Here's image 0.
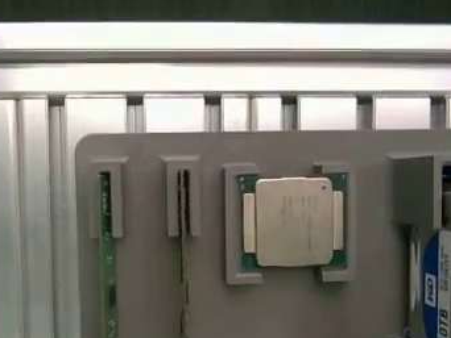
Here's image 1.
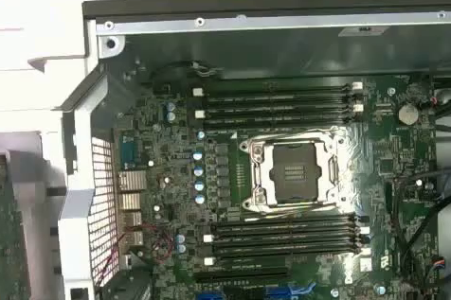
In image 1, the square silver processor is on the right.
